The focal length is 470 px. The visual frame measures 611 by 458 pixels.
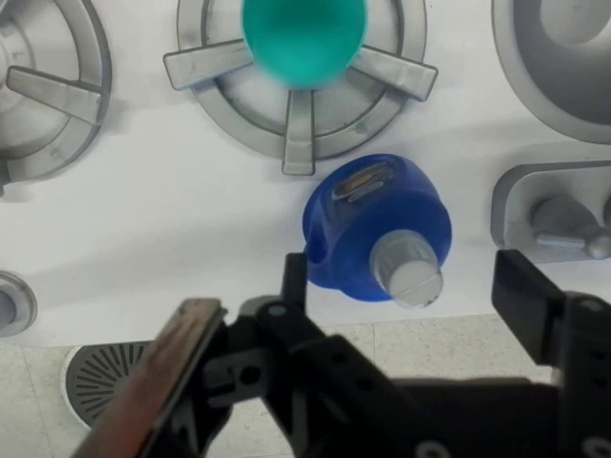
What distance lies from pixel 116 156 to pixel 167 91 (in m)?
0.048

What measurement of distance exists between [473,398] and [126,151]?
24.0cm

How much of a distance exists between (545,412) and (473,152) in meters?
0.210

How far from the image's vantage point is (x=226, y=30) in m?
0.252

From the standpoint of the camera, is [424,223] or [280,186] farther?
[280,186]

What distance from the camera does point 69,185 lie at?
27.9 centimetres

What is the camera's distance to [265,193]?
28.0 cm

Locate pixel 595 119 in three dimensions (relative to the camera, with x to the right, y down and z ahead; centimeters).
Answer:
(16.9, -6.4, 26.5)

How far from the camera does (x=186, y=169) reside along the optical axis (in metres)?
0.276

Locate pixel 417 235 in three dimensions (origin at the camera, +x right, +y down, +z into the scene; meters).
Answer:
(0.043, 0.003, 0.176)

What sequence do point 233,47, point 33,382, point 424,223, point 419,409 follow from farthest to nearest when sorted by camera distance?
1. point 33,382
2. point 233,47
3. point 424,223
4. point 419,409

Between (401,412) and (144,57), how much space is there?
0.798ft

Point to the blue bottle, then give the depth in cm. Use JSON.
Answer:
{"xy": [354, 212], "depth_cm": 19.3}

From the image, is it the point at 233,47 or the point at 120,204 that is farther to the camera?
the point at 120,204

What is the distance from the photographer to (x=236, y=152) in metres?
0.273

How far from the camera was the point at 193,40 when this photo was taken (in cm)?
24.8

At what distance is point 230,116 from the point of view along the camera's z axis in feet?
0.847

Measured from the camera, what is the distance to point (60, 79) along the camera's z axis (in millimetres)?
241
